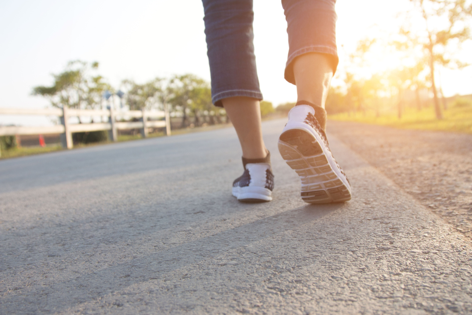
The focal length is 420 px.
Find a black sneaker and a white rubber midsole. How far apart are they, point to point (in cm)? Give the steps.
Black sneaker: at (312, 158), depth: about 81.5 cm
White rubber midsole: at (322, 145), depth: about 82.0 cm
Difference across the image: about 3.3 cm
Depth difference = 82.0 - 81.5 = 0.5 cm
Total distance = sqrt(difference across the image^2 + depth difference^2) = sqrt(3.3^2 + 0.5^2) = 3.3 cm
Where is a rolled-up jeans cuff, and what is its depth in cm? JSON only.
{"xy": [308, 50], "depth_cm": 86.3}
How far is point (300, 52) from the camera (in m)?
0.870
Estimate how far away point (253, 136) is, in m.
0.993
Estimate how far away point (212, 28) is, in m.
0.979
